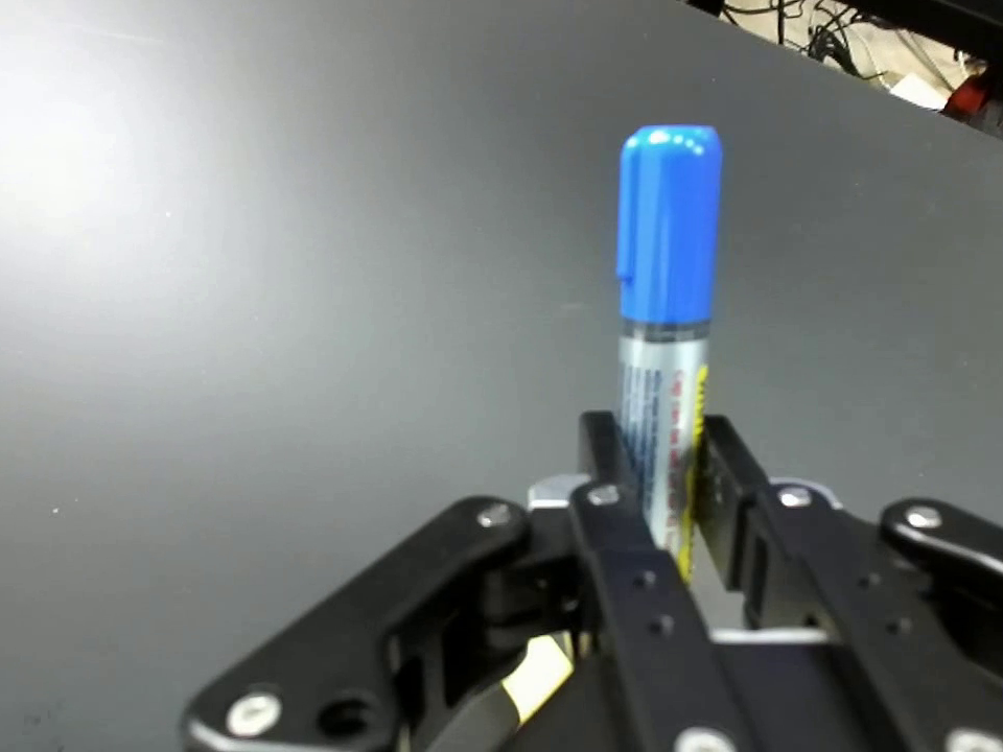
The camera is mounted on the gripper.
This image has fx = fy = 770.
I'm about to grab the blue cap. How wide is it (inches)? 0.7
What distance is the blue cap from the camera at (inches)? 5.4
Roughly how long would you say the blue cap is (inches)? 1.4
